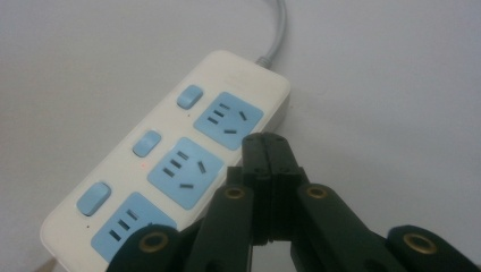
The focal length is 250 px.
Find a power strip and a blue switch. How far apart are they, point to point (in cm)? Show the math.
Power strip: at (152, 184), depth ≈ 14.0 cm
Blue switch: at (95, 195), depth ≈ 13.6 cm
Offset in the image plane ≈ 3.1 cm
Depth offset = 14.0 - 13.6 = 0.4 cm
Straight-line distance = √(offset in the image plane² + depth offset²) = √(3.1² + 0.4²) = 3.1 cm
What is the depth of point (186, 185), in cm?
13.8
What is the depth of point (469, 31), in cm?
22.2
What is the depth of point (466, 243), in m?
0.15
